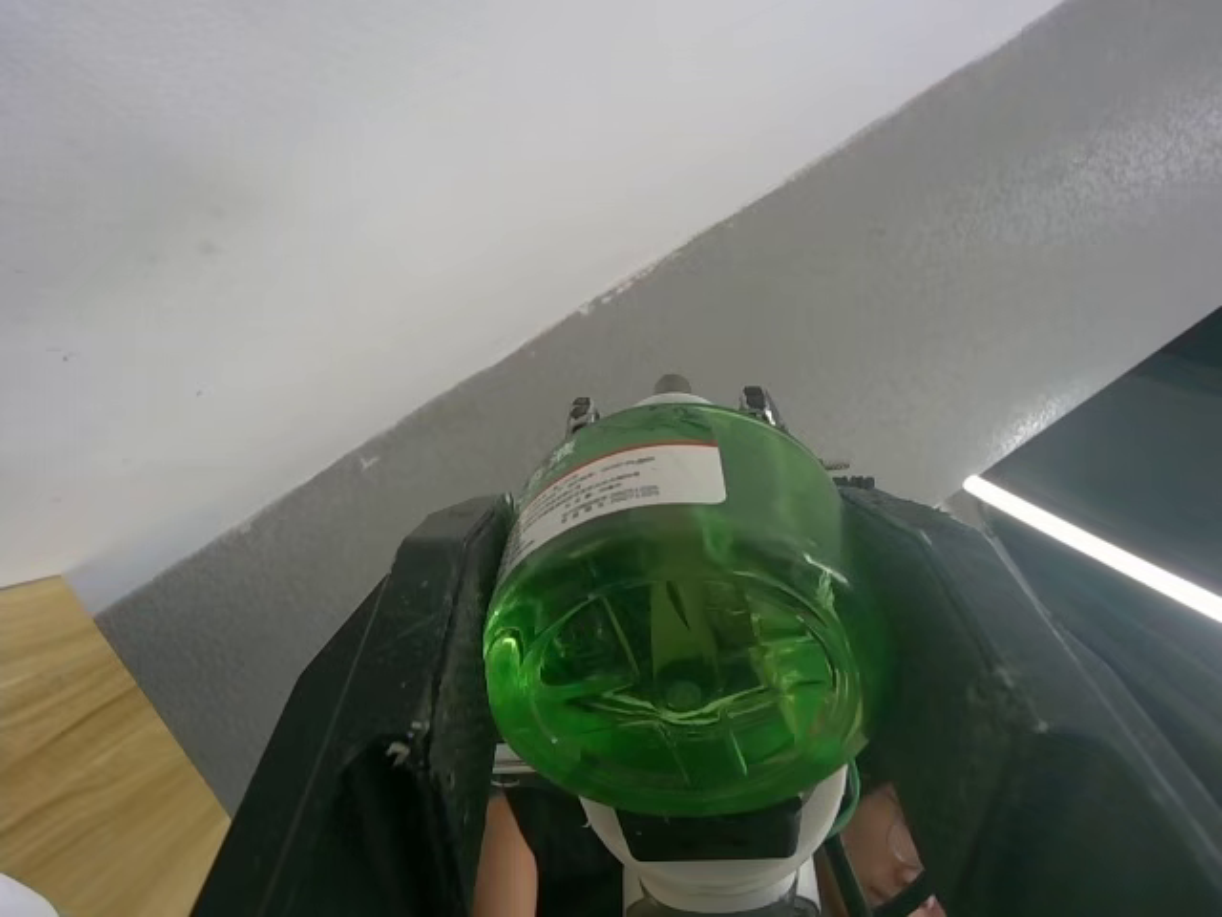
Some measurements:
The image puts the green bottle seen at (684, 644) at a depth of 73 millimeters.
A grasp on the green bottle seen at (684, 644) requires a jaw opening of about 38 millimeters.
